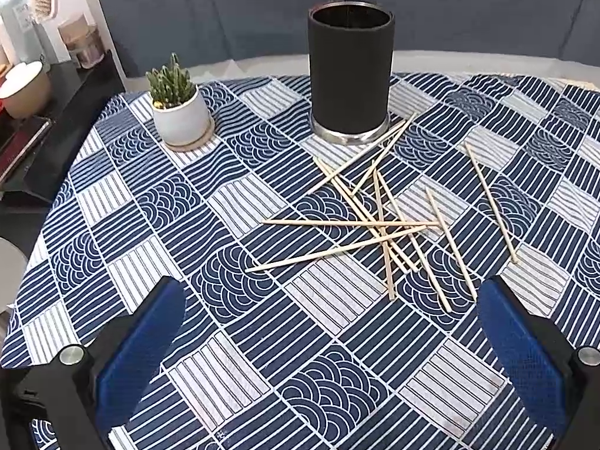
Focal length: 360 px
Query: i need the depth for the pale wooden chopstick seen at (514,257)
Roughly is fine. Spell it out.
Result: Thirty-five centimetres.
Query: Quick one: is the black cylindrical holder seen at (351,37) under 4.4 centimetres wide?
Result: Nope.
Query: Of the black cylindrical holder seen at (351,37) and the small potted cactus seen at (178,106), which lies nearer to the camera?
Result: The black cylindrical holder.
